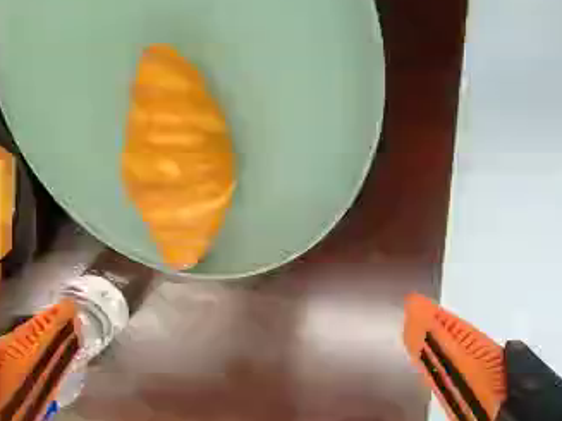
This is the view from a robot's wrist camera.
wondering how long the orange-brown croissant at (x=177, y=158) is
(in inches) 5.4 in
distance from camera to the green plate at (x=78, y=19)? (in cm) 24.5 cm
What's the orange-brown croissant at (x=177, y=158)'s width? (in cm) 6.6 cm
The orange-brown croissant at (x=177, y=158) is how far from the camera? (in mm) 227 mm
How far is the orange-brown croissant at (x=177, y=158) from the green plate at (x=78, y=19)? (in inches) 4.3 in
